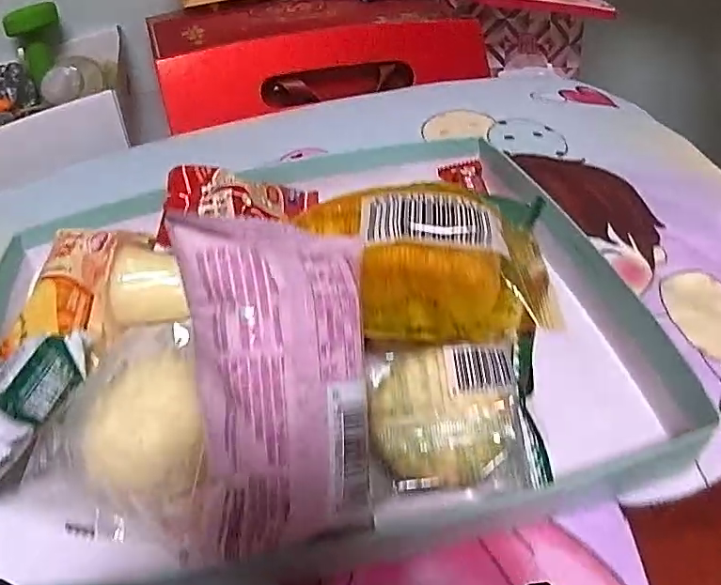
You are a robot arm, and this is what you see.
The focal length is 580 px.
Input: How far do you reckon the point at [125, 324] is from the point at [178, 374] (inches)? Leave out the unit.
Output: 2.8
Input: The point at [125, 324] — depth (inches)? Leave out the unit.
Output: 9.6
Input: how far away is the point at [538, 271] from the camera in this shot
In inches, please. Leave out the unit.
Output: 8.6
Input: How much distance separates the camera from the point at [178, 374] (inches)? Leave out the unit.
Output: 7.4
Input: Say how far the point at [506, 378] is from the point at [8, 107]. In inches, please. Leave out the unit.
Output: 25.8
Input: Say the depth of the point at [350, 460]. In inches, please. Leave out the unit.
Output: 6.1
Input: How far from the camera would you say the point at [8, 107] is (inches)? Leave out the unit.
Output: 22.9
